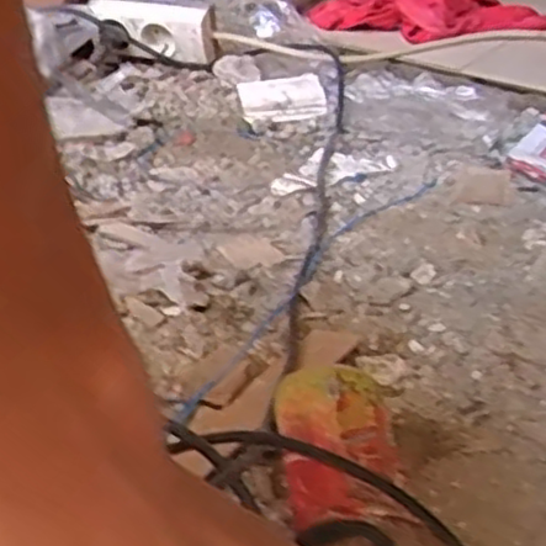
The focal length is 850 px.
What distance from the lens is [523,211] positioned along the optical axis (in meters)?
0.684

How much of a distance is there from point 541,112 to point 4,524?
29.43 inches

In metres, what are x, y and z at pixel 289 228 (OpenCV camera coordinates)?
(0.013, -0.035, 0.675)

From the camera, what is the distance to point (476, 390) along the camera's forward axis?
19.79 inches

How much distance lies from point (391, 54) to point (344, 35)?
76 mm

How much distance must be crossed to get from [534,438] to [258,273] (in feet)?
0.787

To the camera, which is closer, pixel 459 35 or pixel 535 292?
pixel 535 292

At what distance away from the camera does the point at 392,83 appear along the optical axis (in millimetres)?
861

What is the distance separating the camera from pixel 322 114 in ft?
2.709

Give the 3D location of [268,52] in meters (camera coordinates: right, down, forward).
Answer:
(-0.005, -0.240, 0.923)

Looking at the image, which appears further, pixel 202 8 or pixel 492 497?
pixel 202 8

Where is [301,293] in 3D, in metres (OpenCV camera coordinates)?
(0.020, 0.015, 0.589)

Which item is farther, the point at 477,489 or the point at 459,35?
the point at 459,35

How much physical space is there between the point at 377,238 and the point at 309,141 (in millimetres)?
173

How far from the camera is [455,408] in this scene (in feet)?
1.614

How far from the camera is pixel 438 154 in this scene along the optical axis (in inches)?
30.19

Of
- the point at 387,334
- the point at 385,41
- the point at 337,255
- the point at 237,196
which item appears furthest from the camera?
the point at 385,41

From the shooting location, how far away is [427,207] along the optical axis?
68.9 centimetres

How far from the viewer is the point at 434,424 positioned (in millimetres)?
486

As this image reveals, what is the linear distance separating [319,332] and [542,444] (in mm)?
160

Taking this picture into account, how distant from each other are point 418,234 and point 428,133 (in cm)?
18.1

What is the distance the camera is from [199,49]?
0.909m

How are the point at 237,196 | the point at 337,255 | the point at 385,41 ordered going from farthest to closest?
the point at 385,41 → the point at 237,196 → the point at 337,255
